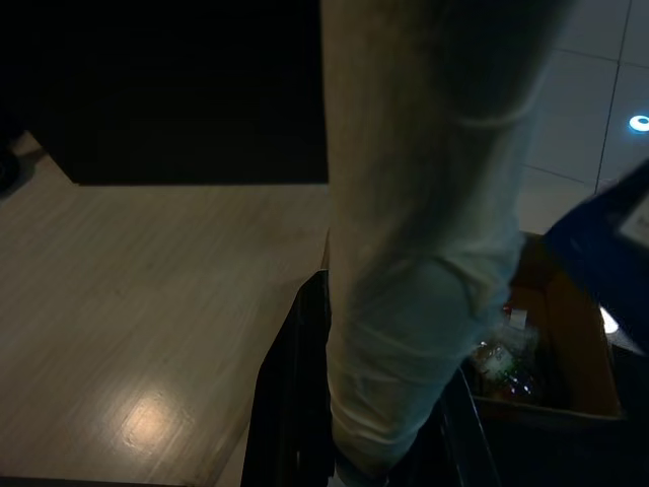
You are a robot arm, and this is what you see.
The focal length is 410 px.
Give the depth of the spot at pixel (107, 305) relative to the camera. (in inches) Just the number.
33.8
distance camera the spot at pixel (62, 445)
(in inches) Just the number.
28.1
Judge whether the spot at pixel (33, 250) lies more than 20 inches away from the camera. Answer yes or no.
yes
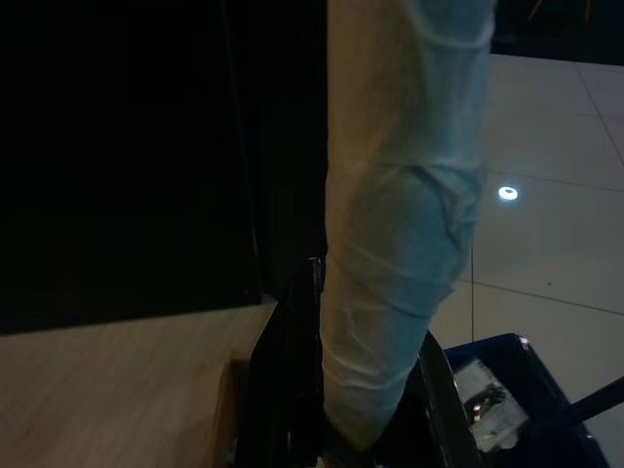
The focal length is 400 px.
Give the depth of the spot at pixel (453, 158) relative to the camera. (in inches) Just the number.
4.2
distance camera the spot at pixel (398, 44)
(in inches) Just the number.
3.5
Judge whether the spot at pixel (62, 399) lies more than 14 inches away from the camera. Answer yes or no.
yes
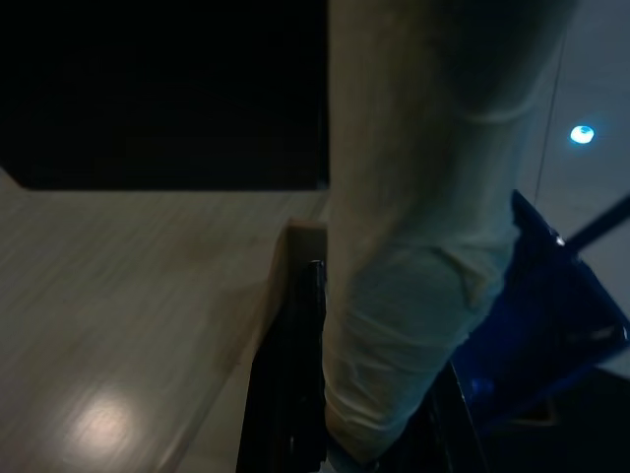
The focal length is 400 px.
Give the depth of the spot at pixel (287, 251) relative to the camera. (in inches) Just the number.
31.4
distance camera the spot at pixel (176, 314)
(in inches) Just the number.
32.5
Judge whether the spot at pixel (183, 392) lies more than 50 inches away from the camera. Answer yes or no.
no
